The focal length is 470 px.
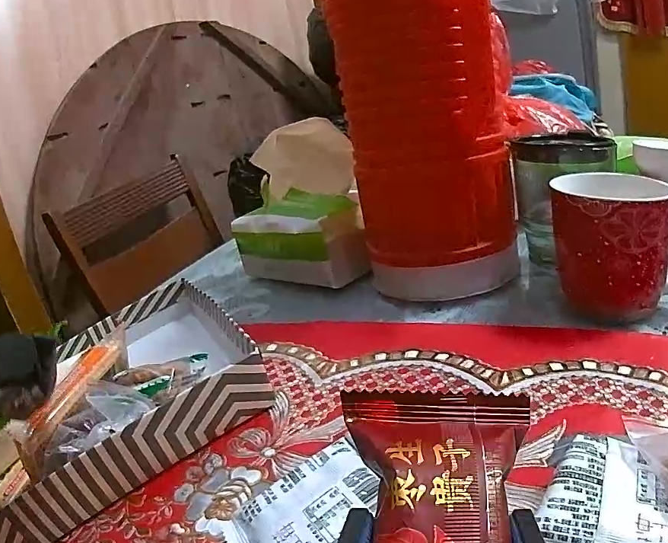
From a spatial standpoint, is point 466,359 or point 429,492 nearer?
point 429,492

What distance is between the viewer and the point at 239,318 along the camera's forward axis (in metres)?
0.429

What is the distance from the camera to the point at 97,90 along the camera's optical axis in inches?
39.94

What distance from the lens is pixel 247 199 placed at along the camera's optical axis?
1039mm

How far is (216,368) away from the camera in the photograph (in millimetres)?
326

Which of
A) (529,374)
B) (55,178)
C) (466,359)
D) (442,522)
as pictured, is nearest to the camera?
(442,522)

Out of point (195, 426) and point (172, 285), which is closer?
point (195, 426)

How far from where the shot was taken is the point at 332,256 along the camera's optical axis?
40.3 centimetres

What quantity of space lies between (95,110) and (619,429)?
120.8 centimetres

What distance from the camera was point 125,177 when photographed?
106.7 cm

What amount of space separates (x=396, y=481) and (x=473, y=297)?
0.866ft

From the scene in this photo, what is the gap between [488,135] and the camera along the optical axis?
1.059 ft

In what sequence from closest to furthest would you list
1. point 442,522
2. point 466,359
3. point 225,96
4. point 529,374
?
1. point 442,522
2. point 529,374
3. point 466,359
4. point 225,96

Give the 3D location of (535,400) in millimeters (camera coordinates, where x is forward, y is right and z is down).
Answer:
(215, 102, 63)

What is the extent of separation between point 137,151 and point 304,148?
833 millimetres

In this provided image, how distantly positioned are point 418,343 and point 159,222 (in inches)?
37.31

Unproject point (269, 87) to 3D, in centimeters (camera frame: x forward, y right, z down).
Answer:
(153.0, -24.1, -64.3)

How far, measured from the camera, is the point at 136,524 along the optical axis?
206 millimetres

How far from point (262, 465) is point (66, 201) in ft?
3.130

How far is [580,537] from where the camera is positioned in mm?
115

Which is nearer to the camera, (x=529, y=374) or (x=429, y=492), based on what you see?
(x=429, y=492)

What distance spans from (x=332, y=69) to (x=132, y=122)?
685 millimetres

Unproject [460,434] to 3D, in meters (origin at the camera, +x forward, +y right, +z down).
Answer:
(0.106, 0.030, 0.039)
